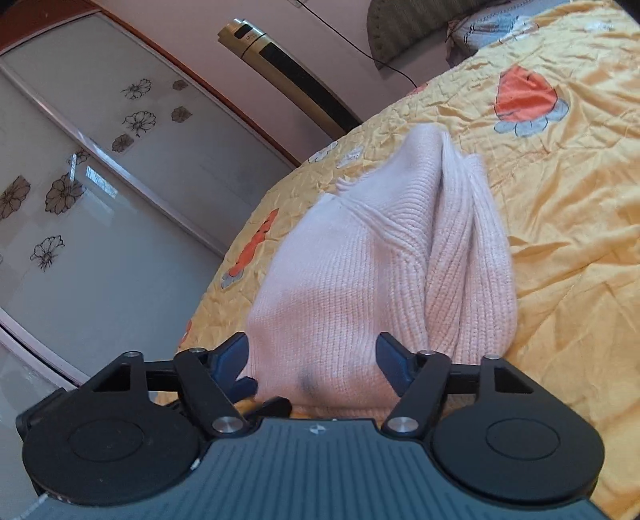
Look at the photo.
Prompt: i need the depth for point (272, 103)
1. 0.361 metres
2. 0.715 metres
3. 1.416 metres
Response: 3. 1.416 metres

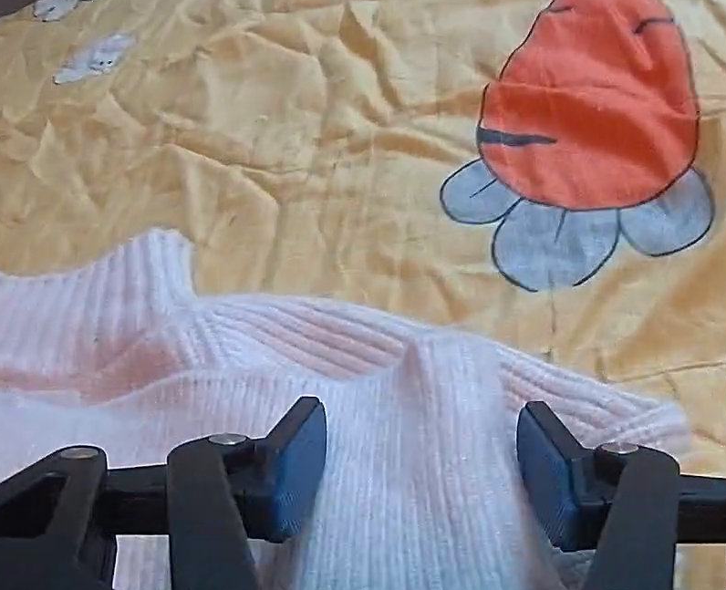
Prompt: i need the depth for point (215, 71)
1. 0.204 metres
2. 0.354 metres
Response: 2. 0.354 metres

